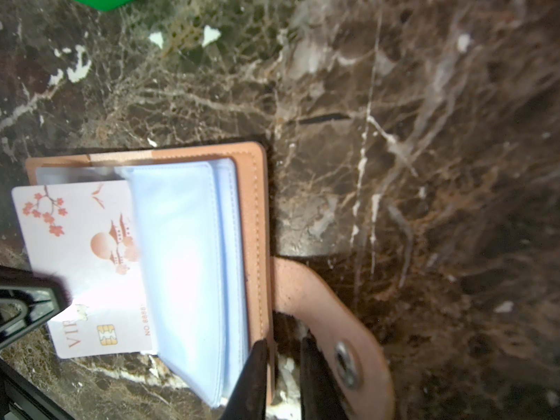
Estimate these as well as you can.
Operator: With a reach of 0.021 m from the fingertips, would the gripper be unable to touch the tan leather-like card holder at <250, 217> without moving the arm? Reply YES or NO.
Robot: YES
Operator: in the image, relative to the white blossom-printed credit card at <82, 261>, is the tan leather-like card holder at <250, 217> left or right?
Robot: right
